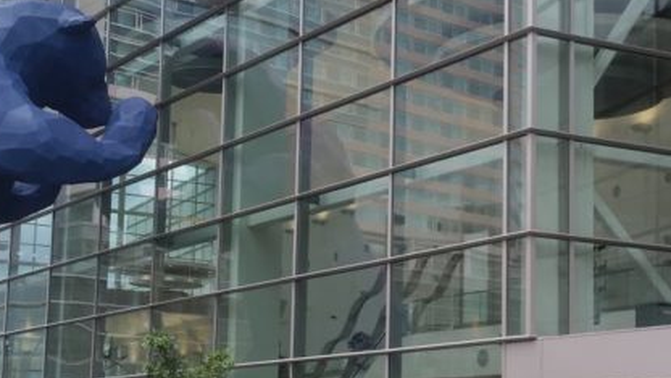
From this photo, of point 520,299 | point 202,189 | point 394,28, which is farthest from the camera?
point 202,189

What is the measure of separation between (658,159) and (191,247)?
999 cm

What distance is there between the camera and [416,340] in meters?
19.6

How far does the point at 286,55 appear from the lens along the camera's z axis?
23920 millimetres

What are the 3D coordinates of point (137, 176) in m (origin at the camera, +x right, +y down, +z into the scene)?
(-3.82, -0.23, 28.28)

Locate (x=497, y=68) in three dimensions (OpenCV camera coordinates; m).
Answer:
(2.13, -1.58, 18.95)

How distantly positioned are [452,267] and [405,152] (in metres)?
2.18

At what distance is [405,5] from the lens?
21.1 metres

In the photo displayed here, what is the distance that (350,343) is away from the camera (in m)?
21.0

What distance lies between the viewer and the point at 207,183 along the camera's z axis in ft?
85.0

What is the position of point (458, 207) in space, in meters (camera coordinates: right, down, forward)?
(1.66, 0.25, 19.26)

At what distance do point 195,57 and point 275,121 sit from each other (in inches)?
136

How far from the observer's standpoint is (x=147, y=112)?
22.4 metres

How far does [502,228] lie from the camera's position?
720 inches

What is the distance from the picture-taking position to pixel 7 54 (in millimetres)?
21705

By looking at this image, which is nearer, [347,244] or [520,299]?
[520,299]

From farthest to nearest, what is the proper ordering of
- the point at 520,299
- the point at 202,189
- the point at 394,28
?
the point at 202,189, the point at 394,28, the point at 520,299

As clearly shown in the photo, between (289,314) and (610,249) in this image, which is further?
(289,314)

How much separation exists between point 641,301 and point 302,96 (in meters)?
7.24

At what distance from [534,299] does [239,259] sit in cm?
787

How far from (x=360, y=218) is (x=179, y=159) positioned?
650 cm

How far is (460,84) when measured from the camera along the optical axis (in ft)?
64.7
